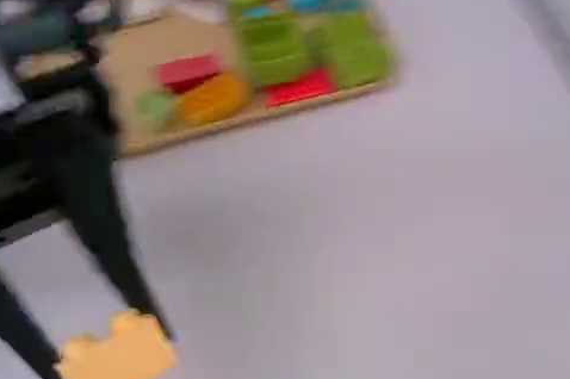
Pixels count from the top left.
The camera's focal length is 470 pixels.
Compute the norm of the vector from the small yellow block at (103, 370) to the curved yellow plastic block at (224, 93). Measure in metres. Use a full sentence.
The Euclidean distance from the small yellow block at (103, 370) to the curved yellow plastic block at (224, 93) measures 0.354 m.
The curved yellow plastic block at (224, 93) — how wide is it in reality in metres? Use a full sentence.
The true width of the curved yellow plastic block at (224, 93) is 0.039 m.
Longest visible extent of the curved yellow plastic block at (224, 93) in metres? Use a full sentence.
Judging from the image, the curved yellow plastic block at (224, 93) is about 0.068 m long.
What is the depth value of the curved yellow plastic block at (224, 93) in metres? Use a full sentence.
The camera sees the curved yellow plastic block at (224, 93) at a depth of 0.447 m.
